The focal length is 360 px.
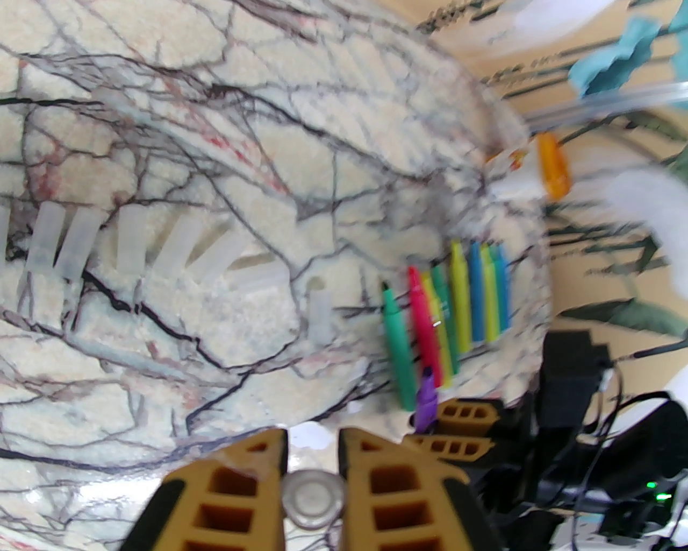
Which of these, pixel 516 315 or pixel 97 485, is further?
pixel 516 315

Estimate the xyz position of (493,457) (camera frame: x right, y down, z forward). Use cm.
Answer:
(11.5, 12.2, 17.9)

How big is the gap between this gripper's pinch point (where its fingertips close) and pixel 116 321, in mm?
124

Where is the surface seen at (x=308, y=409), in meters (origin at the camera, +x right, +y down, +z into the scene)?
(-0.002, 0.100, 0.234)

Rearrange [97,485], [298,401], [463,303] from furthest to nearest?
[463,303] → [298,401] → [97,485]

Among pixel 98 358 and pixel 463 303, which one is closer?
pixel 98 358

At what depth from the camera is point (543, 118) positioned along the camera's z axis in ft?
2.04

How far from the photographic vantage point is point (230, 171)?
215mm

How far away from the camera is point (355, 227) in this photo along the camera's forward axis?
27.4 centimetres

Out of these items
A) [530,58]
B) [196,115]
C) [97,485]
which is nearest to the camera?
[97,485]

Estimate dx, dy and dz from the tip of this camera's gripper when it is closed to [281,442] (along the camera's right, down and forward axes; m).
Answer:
(-0.002, -0.003, -0.013)

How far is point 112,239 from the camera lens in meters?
0.17

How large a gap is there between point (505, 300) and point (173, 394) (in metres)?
0.40

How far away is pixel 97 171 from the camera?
0.538 ft

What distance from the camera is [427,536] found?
4.4 cm

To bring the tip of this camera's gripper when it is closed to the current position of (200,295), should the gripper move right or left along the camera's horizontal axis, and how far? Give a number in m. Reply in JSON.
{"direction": "left", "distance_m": 0.058}

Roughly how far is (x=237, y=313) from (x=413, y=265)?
17.3cm

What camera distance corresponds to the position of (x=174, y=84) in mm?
194

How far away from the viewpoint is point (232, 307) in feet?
0.68

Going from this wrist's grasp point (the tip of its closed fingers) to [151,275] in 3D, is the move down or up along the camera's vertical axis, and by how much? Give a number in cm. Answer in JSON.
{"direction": "up", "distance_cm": 4.0}

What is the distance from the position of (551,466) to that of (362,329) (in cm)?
17.9

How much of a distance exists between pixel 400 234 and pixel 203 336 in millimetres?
190

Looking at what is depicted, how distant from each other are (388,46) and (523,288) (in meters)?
0.41

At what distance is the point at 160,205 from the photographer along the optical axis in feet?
0.61

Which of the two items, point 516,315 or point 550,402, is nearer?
point 550,402

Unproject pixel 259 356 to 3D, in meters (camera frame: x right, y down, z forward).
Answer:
(-0.032, 0.057, 0.216)

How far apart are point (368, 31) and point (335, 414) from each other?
36.8 cm
